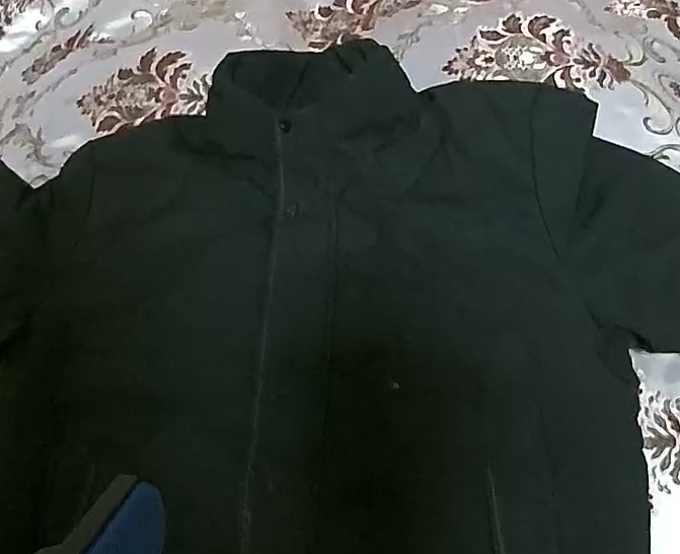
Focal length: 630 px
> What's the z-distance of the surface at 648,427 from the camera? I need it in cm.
41.1cm
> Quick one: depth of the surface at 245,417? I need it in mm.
477mm
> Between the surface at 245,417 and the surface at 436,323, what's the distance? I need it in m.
0.165m
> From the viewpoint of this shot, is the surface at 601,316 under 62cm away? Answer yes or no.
yes
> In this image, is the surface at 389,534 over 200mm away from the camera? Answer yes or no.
yes
